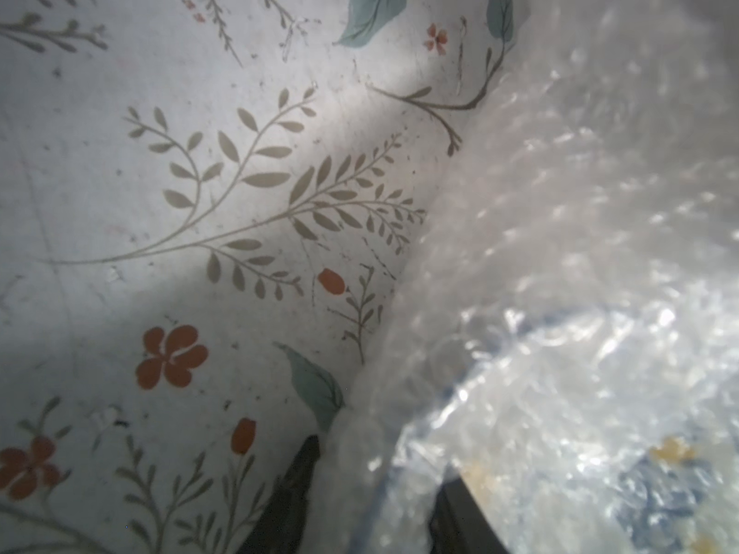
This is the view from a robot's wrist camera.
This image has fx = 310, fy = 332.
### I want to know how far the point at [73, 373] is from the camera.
It's about 7.5 centimeters away.

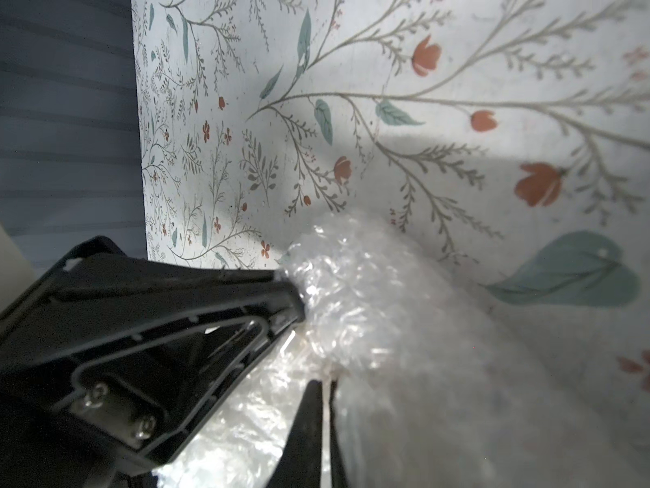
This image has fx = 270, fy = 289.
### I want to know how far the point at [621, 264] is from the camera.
It's about 6.5 centimeters away.

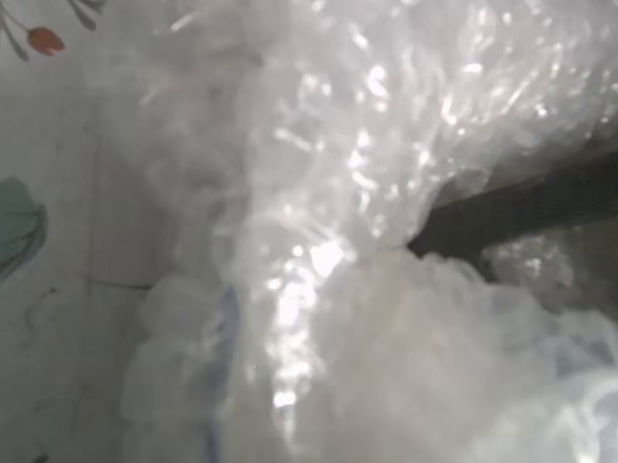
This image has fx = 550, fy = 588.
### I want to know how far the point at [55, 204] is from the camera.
It's about 10.6 centimeters away.

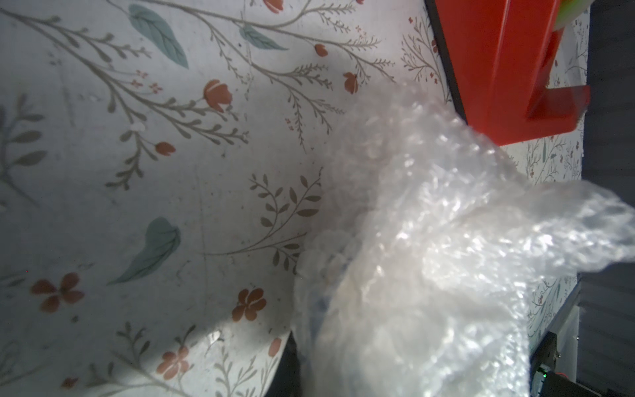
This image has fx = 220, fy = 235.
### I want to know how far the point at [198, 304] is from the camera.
It's about 10.0 centimeters away.

